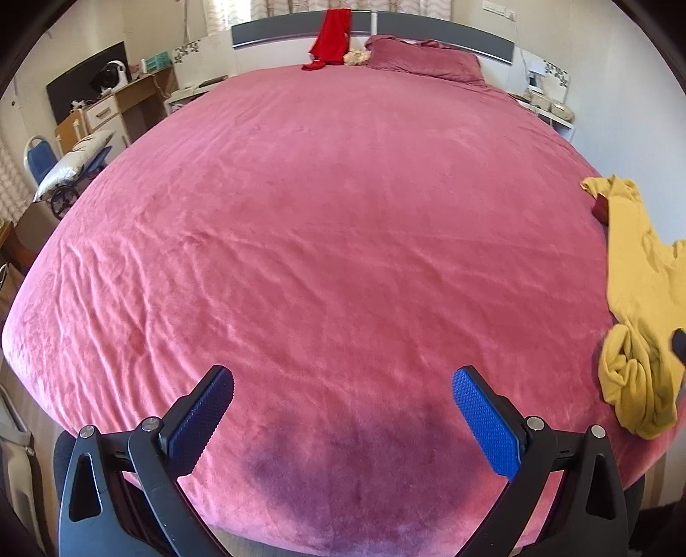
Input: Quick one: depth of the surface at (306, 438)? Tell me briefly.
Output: 0.185 meters.
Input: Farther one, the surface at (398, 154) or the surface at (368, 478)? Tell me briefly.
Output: The surface at (398, 154).
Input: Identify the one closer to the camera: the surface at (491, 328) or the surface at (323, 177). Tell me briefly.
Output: Going with the surface at (491, 328).
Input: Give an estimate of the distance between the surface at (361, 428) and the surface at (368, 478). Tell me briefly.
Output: Close to 0.042 meters.
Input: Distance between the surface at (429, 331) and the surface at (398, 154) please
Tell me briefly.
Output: 0.323 meters
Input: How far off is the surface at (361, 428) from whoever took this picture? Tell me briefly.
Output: 0.190 meters or so.
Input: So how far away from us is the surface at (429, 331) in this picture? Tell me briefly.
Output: Roughly 0.235 meters from the viewpoint.
